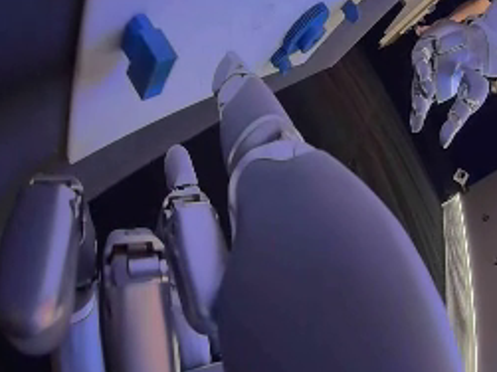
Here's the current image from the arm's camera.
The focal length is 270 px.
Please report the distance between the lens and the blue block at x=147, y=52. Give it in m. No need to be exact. 0.09 m
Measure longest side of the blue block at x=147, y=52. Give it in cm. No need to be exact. 3 cm
